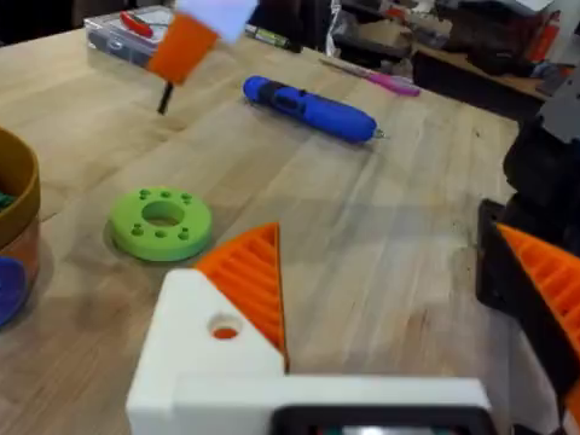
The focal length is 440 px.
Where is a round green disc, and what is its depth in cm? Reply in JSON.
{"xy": [161, 218], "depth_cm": 41.2}
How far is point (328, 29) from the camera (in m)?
1.761
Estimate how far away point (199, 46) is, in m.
0.235
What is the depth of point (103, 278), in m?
0.348
